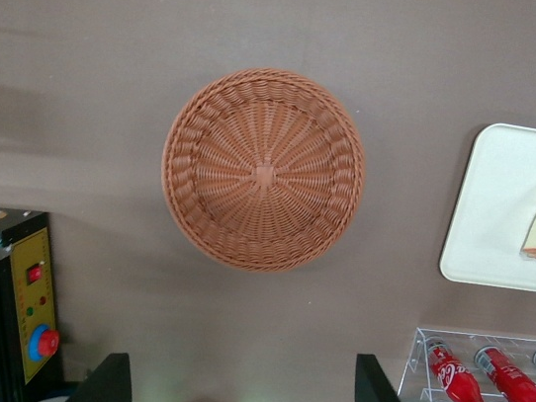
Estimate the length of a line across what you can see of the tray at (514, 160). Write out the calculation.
Real span ≈ 26.8 cm
Edges: (513, 287), (533, 129)
Span in the image = √((533 − 513)² + (287 − 129)²) = 159 px
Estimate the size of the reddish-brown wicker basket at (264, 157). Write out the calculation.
Real span ≈ 28.7 cm
Edges: (263, 69), (263, 270)
Span in the image = 270 − 69 = 201 px
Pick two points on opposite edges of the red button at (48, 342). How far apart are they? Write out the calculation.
Real span ≈ 4.4 cm
Edges: (48, 329), (48, 356)
Span in the image = 356 − 329 = 27 px
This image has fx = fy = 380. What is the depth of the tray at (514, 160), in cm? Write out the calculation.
Distance from the camera = focal length × real span / span in the image = 380 × 26.8 / 159 = 64.1 cm
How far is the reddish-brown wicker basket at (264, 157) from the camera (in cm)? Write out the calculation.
Distance from the camera = focal length × real span / span in the image = 380 × 28.7 / 201 = 54.3 cm
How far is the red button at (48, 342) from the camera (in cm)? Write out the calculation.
Distance from the camera = focal length × real span / span in the image = 380 × 4.4 / 27 = 61.9 cm
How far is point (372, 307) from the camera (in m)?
0.683
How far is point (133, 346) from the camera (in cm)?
69.7
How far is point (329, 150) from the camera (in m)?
0.583
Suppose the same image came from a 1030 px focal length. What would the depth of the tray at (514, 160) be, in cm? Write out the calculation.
Distance from the camera = focal length × real span / span in the image = 1030 × 26.8 / 159 = 173.6 cm
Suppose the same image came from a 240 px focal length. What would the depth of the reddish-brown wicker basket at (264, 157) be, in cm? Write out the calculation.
Distance from the camera = focal length × real span / span in the image = 240 × 28.7 / 201 = 34.3 cm
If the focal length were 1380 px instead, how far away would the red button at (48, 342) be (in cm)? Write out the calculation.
Distance from the camera = focal length × real span / span in the image = 1380 × 4.4 / 27 = 224.9 cm
